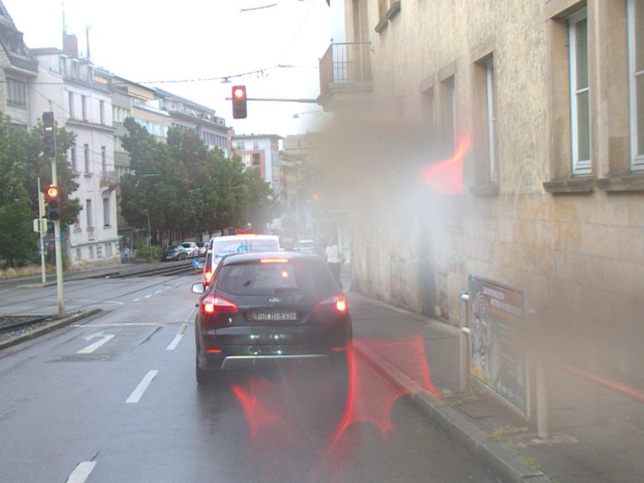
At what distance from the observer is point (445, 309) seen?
18742 mm

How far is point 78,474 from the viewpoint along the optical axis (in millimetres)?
7007

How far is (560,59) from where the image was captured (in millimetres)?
11740

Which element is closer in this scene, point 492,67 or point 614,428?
point 614,428

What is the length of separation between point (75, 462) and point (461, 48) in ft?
35.9

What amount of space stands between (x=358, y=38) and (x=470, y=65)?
14.5 meters

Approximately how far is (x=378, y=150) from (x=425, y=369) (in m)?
15.2

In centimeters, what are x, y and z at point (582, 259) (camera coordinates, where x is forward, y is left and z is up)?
(1118, -276, -18)

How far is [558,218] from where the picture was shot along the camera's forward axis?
11.9 m

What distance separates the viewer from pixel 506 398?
345 inches

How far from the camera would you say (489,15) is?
14683 millimetres

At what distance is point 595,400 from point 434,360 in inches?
150

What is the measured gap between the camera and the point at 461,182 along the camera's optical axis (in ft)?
55.1

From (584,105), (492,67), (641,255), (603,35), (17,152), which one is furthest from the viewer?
(17,152)

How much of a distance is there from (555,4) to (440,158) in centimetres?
686

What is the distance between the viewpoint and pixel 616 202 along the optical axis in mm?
10112

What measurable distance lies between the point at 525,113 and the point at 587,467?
7324 mm

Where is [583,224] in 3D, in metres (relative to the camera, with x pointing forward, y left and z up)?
(11.03, -2.75, 0.17)

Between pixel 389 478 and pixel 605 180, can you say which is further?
pixel 605 180

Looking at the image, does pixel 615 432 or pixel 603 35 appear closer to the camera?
pixel 615 432

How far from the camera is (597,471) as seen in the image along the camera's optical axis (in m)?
6.25

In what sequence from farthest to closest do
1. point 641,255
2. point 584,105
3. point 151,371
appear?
1. point 151,371
2. point 584,105
3. point 641,255

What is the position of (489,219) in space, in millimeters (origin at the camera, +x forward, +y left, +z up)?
(15035, -2403, 291)
